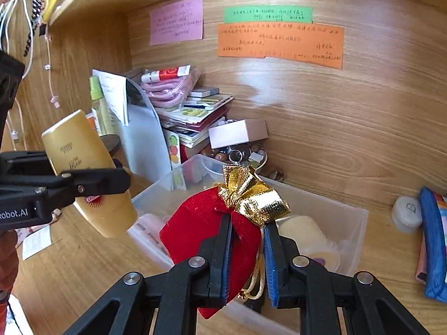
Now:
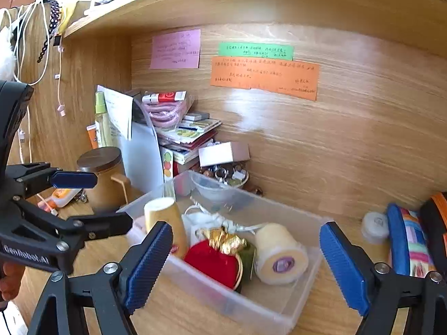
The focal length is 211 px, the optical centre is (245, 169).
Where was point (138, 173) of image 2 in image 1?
[141, 161]
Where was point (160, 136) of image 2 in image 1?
[163, 118]
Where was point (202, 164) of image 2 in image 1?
[214, 146]
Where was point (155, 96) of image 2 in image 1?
[156, 73]
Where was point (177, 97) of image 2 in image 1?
[180, 72]
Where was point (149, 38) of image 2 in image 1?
[146, 13]
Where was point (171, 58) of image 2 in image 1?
[172, 31]
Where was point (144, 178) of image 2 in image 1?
[149, 166]
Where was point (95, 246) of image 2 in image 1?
[98, 246]
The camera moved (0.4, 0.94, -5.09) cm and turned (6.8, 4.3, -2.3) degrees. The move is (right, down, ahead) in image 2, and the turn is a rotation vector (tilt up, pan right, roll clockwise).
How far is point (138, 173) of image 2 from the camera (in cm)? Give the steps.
Match in image 1: (141, 161)
Lens distortion: too large to triangulate
Estimated depth: about 40.6 cm
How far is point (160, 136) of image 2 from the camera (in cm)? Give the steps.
Match in image 1: (163, 118)
Lens distortion: too large to triangulate
Estimated depth: about 35.5 cm
